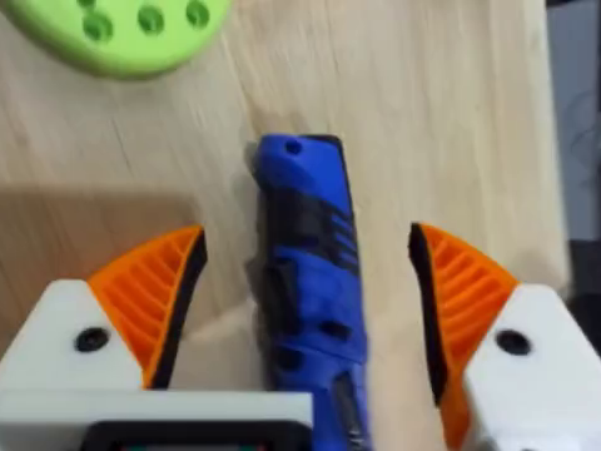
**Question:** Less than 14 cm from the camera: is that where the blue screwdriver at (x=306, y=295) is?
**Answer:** no

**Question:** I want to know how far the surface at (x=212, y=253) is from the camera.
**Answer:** Maybe 21.0 cm.

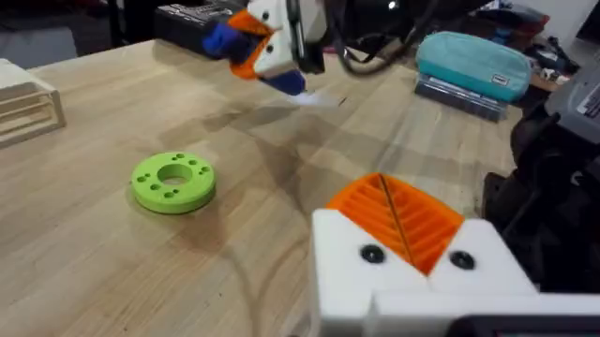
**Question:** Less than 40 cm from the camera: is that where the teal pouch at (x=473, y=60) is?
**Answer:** no

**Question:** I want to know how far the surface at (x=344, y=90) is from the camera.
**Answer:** Maybe 71.3 cm.

